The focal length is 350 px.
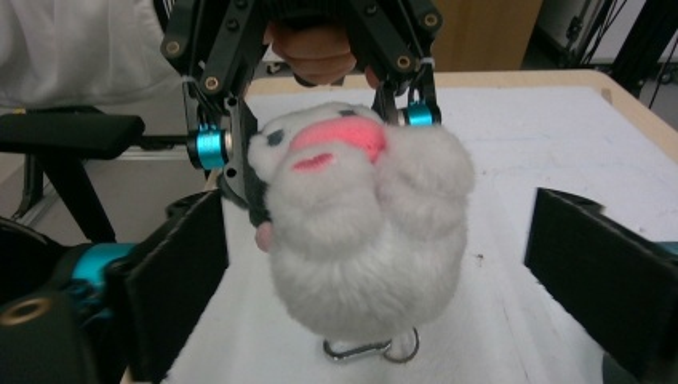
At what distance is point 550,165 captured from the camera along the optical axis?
381 mm

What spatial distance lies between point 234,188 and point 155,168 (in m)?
1.516

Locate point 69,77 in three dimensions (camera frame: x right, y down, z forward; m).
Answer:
(-0.229, -0.096, 0.293)

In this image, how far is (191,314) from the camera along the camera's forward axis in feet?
0.250

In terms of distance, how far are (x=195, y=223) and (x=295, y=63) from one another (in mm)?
134

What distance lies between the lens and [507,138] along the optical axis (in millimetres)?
420

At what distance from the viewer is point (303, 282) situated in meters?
0.071

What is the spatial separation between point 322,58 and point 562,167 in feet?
1.055

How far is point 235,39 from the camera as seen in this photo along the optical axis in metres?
0.135

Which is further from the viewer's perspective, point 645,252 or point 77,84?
point 77,84

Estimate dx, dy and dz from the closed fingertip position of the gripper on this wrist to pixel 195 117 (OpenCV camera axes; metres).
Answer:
(-0.066, -0.036, 0.025)

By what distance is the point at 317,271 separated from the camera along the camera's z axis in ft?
0.227

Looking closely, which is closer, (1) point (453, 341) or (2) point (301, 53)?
(2) point (301, 53)

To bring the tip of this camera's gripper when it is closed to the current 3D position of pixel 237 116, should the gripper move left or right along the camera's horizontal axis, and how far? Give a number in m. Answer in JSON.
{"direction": "left", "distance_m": 0.047}

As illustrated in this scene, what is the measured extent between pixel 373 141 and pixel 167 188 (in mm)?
1445

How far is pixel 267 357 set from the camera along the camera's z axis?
0.242 meters

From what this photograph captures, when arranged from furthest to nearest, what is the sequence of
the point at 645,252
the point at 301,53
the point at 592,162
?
the point at 592,162 > the point at 301,53 > the point at 645,252

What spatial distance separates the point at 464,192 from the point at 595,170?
393 millimetres

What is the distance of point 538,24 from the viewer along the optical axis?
2.063 metres

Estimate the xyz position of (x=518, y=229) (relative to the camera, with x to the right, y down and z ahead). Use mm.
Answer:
(165, 35, 317)

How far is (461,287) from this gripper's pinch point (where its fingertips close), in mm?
198

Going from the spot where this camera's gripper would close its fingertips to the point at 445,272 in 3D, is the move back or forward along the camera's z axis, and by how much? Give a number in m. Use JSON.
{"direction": "back", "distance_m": 0.039}

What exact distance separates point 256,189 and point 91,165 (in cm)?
173.2

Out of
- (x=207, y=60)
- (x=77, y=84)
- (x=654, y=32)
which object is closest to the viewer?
(x=207, y=60)

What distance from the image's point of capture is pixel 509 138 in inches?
16.55

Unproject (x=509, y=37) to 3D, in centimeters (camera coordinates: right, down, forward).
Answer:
(85.2, -76.8, 172.9)
